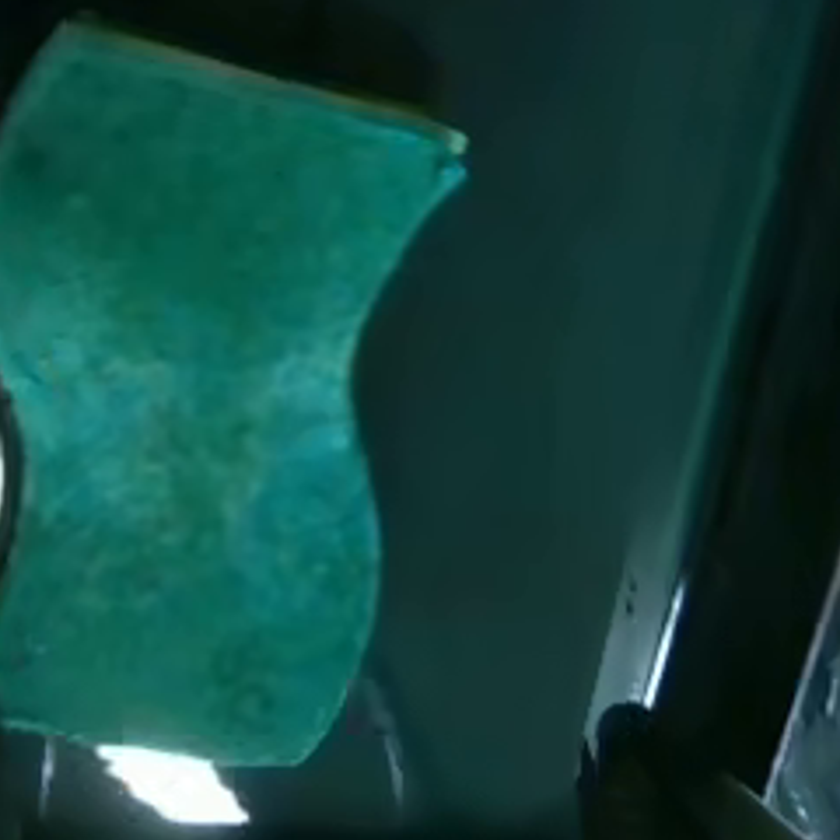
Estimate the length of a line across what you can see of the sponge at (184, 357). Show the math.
Real size ~ 11.1 cm
Endpoints: (109, 742), (240, 72)
Size in pixels = sqrt((240 - 109)**2 + (742 - 72)**2) = 683 px
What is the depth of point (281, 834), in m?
0.239
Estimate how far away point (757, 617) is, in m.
0.218
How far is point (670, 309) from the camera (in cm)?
22.0
